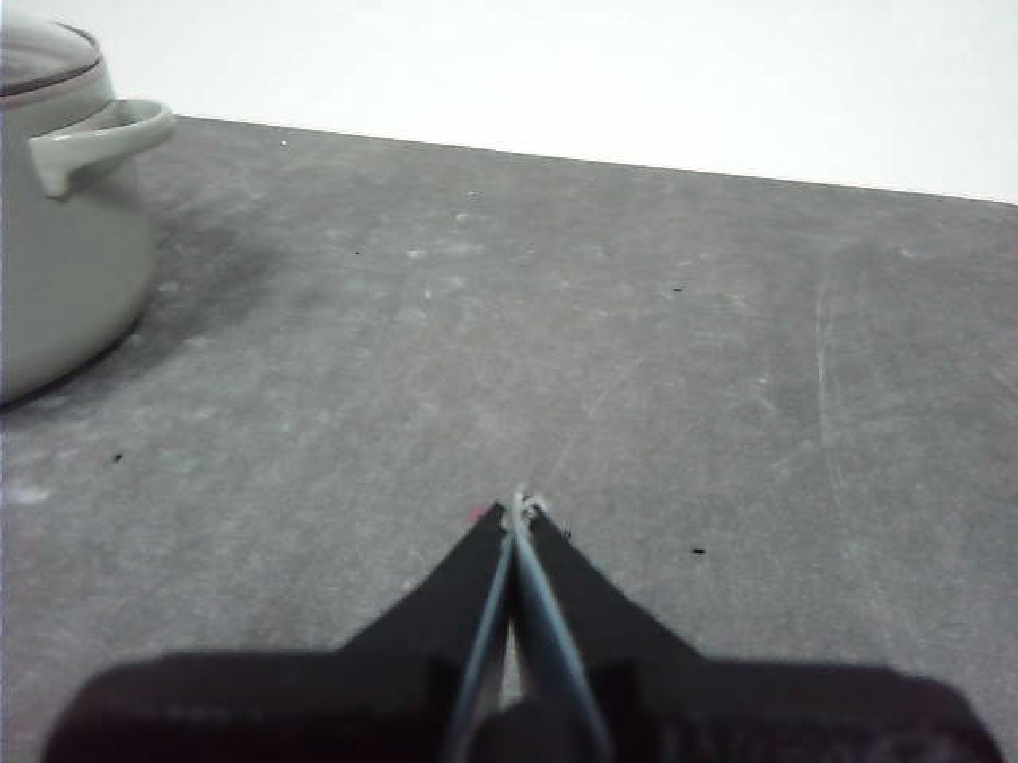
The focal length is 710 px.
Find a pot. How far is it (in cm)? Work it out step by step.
Location: (80, 247)
Edge pixels: (86, 35), (86, 358)
Apparent span = 358 - 35 = 323 px
Actual span ~ 15.7 cm
Distance from the camera = focal length * actual span / apparent span = 710 * 15.7 / 323 = 34.5 cm
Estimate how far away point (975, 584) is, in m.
0.284
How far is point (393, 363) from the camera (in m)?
0.387
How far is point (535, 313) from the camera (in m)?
0.448
